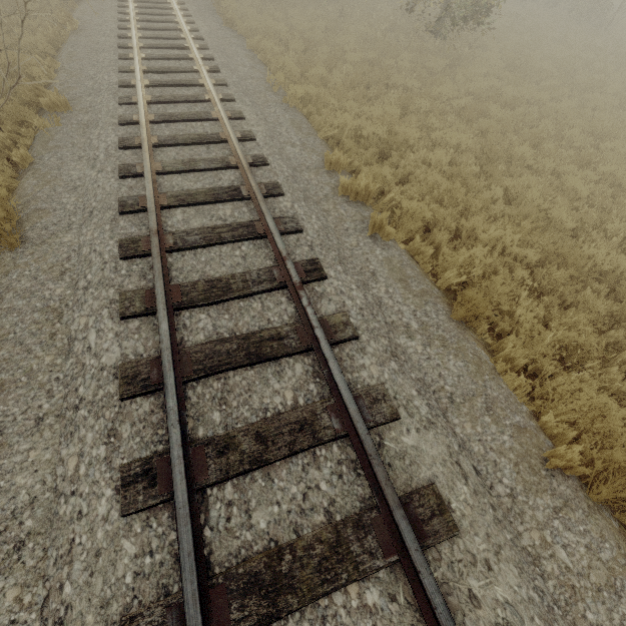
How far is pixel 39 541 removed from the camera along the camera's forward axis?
8.12 ft

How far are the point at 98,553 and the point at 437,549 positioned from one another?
2581 mm

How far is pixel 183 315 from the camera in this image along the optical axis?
3717 mm

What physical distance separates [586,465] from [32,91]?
38.3 ft

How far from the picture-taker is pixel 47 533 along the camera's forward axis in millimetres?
2509

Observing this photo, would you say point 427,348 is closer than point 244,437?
No

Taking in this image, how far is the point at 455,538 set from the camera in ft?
8.54

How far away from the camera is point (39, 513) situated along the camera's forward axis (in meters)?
2.58

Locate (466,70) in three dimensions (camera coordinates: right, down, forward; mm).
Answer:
(5335, -8434, 11189)

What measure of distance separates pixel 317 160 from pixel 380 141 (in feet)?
8.90

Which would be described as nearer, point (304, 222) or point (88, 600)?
point (88, 600)

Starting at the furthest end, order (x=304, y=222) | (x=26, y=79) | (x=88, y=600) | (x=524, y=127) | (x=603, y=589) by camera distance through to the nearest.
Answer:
1. (x=524, y=127)
2. (x=26, y=79)
3. (x=304, y=222)
4. (x=603, y=589)
5. (x=88, y=600)

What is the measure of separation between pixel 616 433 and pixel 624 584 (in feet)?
4.50

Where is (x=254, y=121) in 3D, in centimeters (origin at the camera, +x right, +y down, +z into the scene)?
(-127, -420, 706)

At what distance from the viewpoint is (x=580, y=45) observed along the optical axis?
16357mm

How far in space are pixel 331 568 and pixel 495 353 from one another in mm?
3440

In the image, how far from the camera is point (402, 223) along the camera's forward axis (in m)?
5.60

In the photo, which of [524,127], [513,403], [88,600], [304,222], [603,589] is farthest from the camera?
[524,127]

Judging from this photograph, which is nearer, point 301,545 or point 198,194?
point 301,545

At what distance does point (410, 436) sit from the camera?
308 centimetres

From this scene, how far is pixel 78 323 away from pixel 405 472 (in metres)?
3.80

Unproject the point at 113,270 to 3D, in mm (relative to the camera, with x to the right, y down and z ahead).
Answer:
(-2504, -528, 4034)

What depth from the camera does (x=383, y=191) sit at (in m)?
7.07
